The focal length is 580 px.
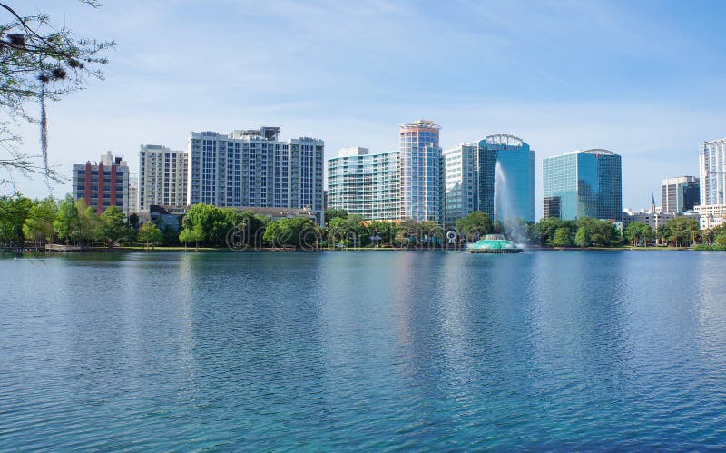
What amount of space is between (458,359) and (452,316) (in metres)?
12.9

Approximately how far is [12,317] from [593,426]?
35.6 metres

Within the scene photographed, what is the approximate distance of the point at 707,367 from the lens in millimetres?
25750

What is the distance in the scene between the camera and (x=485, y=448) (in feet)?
54.7

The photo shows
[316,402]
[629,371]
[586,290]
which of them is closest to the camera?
[316,402]

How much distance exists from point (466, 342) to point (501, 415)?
11.5 meters

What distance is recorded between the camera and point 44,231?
49.9 ft

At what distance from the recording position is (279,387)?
877 inches

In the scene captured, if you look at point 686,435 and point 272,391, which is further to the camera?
point 272,391

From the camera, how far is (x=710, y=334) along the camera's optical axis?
33.5 meters

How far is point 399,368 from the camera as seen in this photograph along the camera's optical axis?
2533 centimetres

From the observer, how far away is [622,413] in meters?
19.7

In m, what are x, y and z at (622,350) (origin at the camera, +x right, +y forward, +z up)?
(13.12, 29.03, -6.27)

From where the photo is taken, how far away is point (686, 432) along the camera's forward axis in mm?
17938

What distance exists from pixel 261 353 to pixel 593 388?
1492 cm

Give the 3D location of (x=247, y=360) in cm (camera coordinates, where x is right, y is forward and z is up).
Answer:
(-532, 2644, -617)

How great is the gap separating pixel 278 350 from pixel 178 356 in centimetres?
471

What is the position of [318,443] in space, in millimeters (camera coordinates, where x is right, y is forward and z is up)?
(-1287, 16828, -6343)

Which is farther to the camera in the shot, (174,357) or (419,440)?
(174,357)

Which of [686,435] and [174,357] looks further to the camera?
[174,357]

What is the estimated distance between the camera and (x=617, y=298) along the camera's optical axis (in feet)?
170

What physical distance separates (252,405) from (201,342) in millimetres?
11002

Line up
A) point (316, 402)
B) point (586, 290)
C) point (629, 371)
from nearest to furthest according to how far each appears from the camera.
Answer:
point (316, 402), point (629, 371), point (586, 290)
